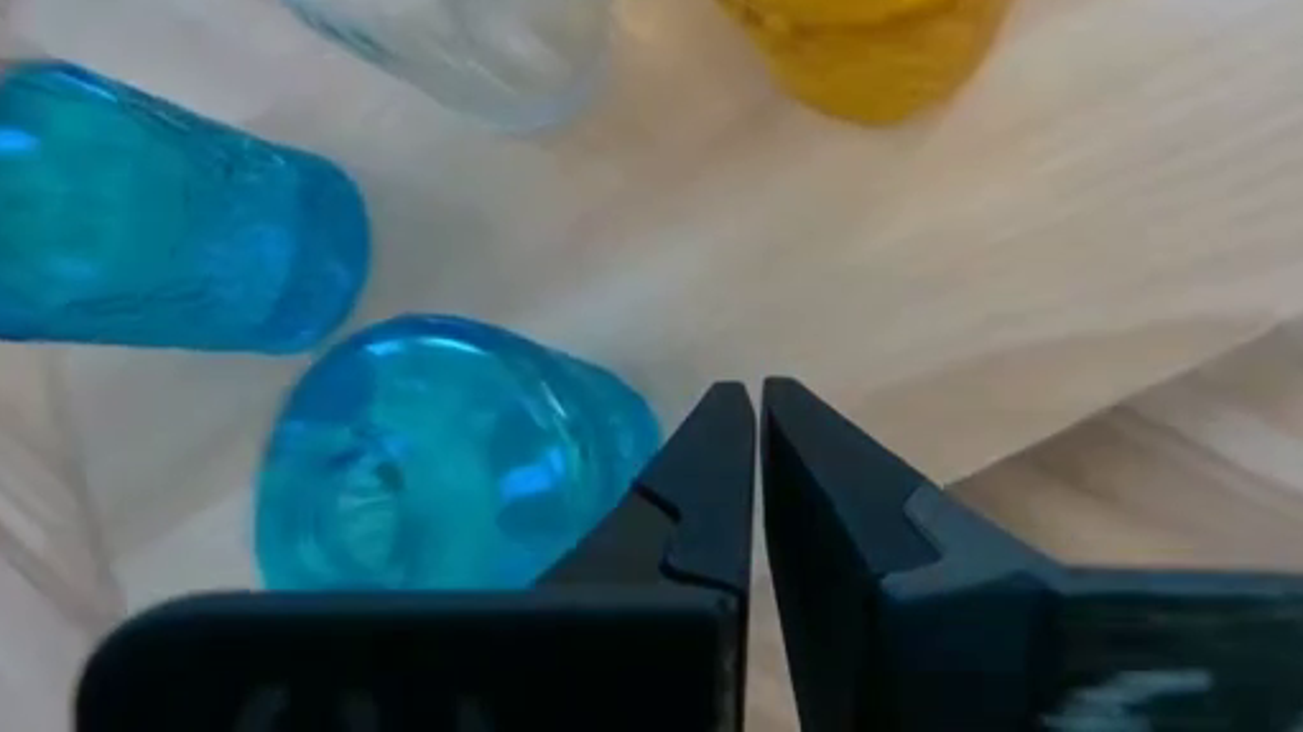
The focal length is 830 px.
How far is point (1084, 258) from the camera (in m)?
0.195
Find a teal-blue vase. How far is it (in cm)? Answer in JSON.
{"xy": [110, 223], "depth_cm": 17.2}
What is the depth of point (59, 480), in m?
0.333
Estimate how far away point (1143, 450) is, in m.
0.227
